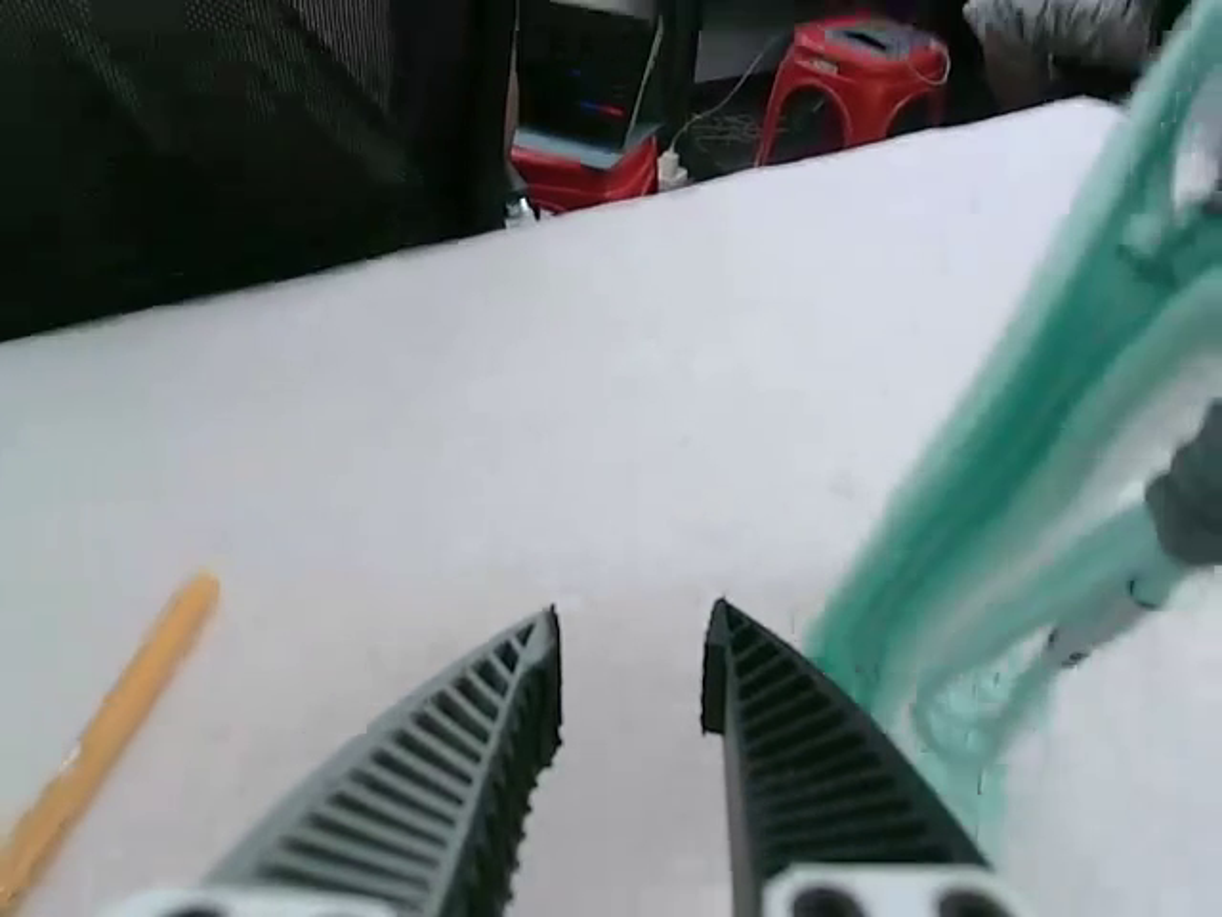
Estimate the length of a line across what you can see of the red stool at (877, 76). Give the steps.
True size ≈ 35.7 cm
Edges: (771, 97), (949, 62)
Apparent size = √((949 - 771)² + (97 - 62)²) = 181 px
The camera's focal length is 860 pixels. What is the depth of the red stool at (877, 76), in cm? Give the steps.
Depth = focal length · true size / apparent size = 860 · 35.7 / 181 = 169.6 cm
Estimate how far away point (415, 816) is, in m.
0.088
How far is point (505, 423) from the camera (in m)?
0.352
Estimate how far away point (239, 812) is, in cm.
23.8
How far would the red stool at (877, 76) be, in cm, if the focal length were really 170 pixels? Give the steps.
Depth = focal length · true size / apparent size = 170 · 35.7 / 181 = 33.5 cm
